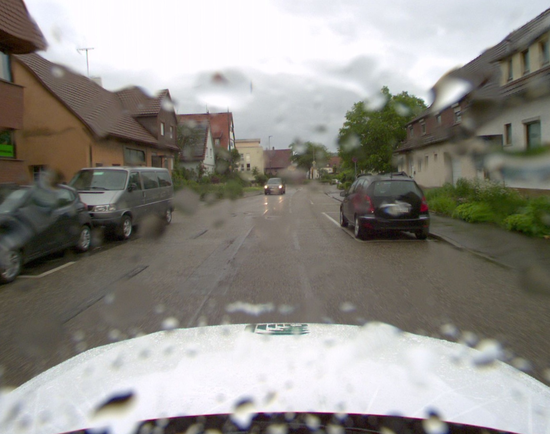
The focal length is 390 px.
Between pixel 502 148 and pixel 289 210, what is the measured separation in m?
9.14

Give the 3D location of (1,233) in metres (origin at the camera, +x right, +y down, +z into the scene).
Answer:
(-4.04, 0.22, 5.71)

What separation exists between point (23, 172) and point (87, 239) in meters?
8.36

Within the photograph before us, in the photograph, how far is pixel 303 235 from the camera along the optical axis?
10.3 m

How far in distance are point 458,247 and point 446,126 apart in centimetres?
1589

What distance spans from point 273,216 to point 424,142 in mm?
13108

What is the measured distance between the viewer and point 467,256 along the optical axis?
25.0ft

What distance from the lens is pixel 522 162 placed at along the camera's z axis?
45.5ft

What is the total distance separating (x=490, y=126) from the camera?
1591cm

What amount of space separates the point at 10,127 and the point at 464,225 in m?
15.4

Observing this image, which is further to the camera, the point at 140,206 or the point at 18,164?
the point at 18,164

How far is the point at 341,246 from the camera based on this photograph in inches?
363

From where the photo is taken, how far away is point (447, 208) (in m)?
13.8

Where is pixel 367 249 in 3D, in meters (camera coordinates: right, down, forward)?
(2.17, 0.72, 9.34)

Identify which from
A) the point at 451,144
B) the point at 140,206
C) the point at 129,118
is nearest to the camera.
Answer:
the point at 140,206

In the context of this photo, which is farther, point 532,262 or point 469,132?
point 469,132

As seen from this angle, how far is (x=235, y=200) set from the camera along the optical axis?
26.8 metres

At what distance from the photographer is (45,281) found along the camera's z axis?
5976mm

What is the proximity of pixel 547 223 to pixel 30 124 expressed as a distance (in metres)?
21.3

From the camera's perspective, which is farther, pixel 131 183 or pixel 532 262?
pixel 131 183

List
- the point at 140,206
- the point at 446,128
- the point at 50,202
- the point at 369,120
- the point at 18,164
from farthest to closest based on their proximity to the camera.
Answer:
the point at 369,120 > the point at 446,128 > the point at 18,164 > the point at 140,206 > the point at 50,202

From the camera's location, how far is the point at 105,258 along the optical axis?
7610 mm

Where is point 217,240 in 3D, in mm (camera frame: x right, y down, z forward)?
(-1432, 546, 9659)
